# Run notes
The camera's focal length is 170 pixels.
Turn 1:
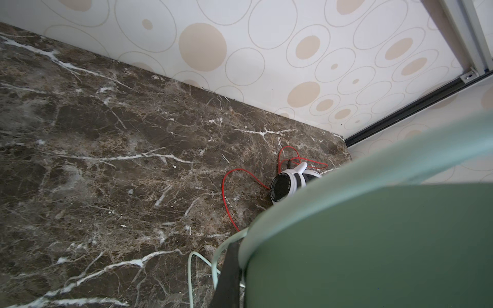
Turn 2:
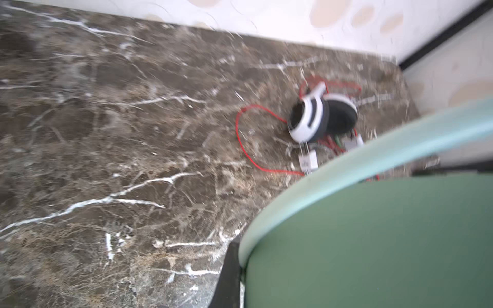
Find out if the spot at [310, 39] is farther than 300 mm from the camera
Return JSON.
{"value": true}

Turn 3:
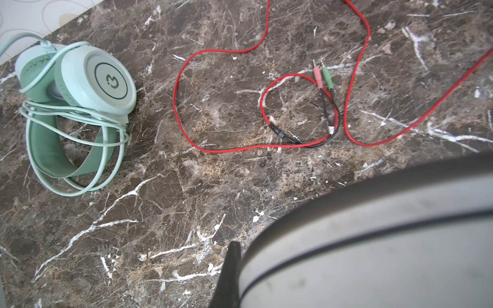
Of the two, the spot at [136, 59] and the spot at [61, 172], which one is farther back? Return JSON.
{"value": "spot at [136, 59]"}

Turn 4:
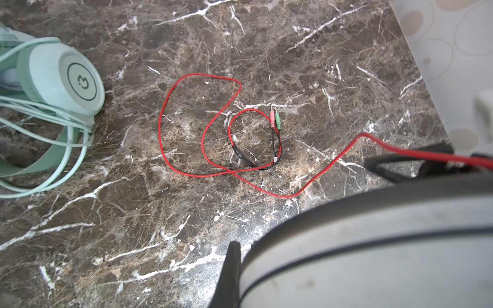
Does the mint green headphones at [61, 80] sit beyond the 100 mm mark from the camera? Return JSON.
{"value": true}

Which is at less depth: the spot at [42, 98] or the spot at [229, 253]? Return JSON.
{"value": "spot at [229, 253]"}

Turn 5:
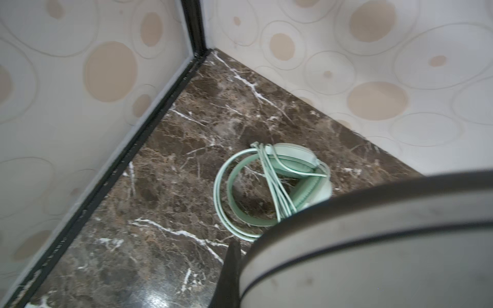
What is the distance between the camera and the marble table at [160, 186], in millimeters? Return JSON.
{"value_mm": 371}

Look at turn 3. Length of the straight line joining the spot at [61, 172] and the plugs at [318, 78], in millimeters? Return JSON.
{"value_mm": 436}

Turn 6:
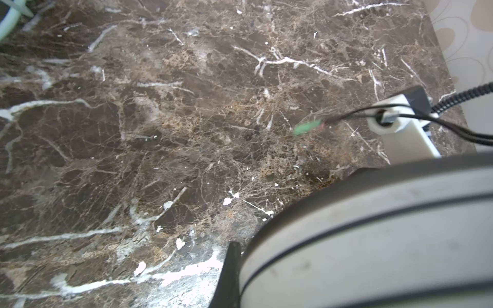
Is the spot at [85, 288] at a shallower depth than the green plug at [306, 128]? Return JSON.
{"value": true}

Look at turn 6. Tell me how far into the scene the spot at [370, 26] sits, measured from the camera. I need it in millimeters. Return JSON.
{"value_mm": 355}

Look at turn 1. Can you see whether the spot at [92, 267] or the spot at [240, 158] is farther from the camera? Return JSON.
{"value": "spot at [240, 158]"}

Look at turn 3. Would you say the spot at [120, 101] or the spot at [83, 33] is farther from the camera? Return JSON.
{"value": "spot at [83, 33]"}

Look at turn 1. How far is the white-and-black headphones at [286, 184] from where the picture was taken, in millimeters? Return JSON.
{"value_mm": 384}

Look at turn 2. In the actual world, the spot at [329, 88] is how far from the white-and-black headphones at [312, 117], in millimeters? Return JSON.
{"value_mm": 229}

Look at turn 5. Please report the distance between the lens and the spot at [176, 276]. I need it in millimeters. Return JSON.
{"value_mm": 339}

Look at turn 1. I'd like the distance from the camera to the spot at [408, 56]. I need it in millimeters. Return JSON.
{"value_mm": 471}

